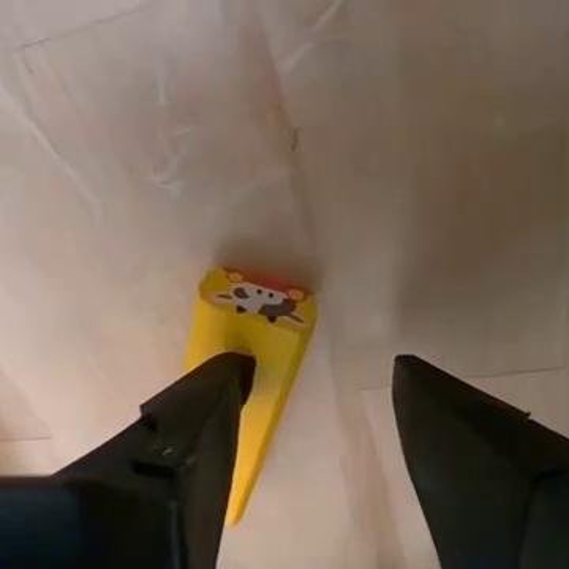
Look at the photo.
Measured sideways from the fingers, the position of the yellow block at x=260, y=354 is 1.5 centimeters to the left.
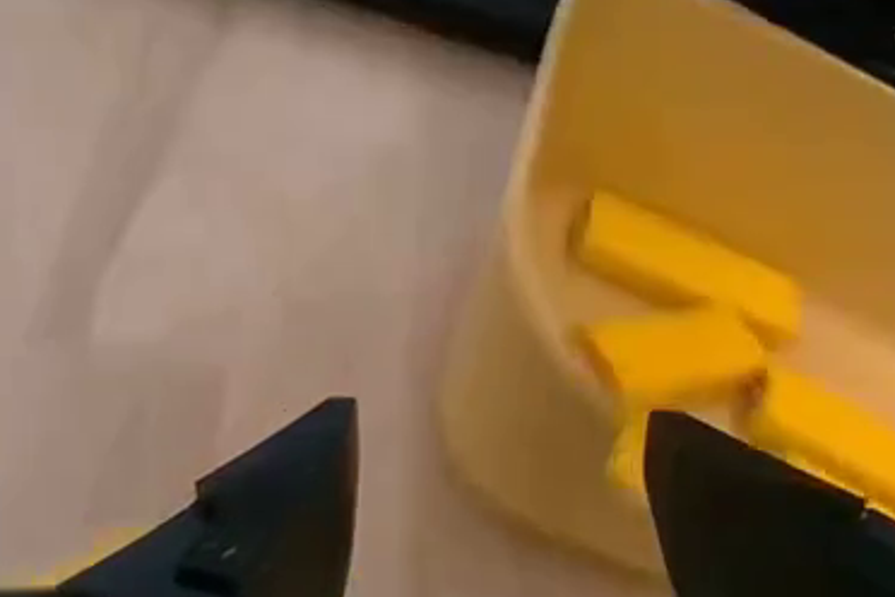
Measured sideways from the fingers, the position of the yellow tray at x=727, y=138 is 8.3 centimeters to the right.
